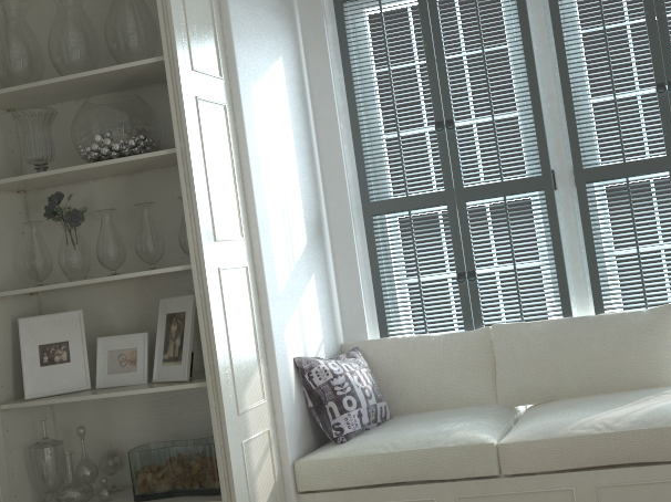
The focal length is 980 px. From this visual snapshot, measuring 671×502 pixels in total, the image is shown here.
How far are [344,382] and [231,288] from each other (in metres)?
0.69

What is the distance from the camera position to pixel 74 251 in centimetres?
377

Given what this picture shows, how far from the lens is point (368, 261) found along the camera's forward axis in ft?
14.7

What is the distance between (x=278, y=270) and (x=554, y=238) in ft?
3.91

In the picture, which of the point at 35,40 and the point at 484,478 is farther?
the point at 35,40

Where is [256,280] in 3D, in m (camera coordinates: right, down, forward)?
(-0.30, 0.11, 3.75)

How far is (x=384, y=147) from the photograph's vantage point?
4.38 meters

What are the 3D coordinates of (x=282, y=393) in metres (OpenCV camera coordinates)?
(-0.19, 0.53, 3.76)

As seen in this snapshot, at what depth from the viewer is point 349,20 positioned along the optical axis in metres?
4.40

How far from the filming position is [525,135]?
423 cm

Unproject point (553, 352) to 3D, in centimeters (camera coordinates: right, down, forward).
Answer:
(90, 42, 402)

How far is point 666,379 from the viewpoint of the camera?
3.87m

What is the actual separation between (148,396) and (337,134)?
143cm

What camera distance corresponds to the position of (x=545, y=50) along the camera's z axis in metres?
4.18

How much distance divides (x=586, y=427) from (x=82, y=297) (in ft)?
6.57

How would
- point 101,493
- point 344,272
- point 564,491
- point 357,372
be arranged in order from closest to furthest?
point 564,491 → point 101,493 → point 357,372 → point 344,272

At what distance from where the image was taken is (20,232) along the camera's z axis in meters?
3.99

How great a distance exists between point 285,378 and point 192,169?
92 centimetres

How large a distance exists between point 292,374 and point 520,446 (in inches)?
37.0

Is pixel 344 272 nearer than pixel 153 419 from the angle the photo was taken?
No

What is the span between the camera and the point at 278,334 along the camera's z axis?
149 inches

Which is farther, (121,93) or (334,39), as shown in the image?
(334,39)

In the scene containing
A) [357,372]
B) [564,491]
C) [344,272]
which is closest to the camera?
[564,491]
